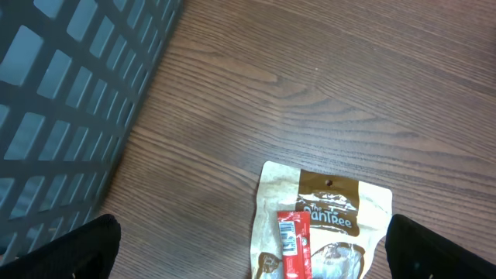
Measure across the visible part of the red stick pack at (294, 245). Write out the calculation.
Real span: about 2.8 cm
Edge pixels: (282, 245), (309, 245)
Span in the image = 309 - 282 = 27 px
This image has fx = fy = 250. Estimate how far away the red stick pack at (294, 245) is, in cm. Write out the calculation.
Depth = focal length * real span / span in the image = 250 * 2.8 / 27 = 25.9 cm
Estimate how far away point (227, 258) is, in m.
0.284
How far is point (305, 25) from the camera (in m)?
0.321
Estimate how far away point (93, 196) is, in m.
0.251
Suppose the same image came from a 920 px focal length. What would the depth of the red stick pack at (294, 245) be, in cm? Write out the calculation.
Depth = focal length * real span / span in the image = 920 * 2.8 / 27 = 95.4 cm
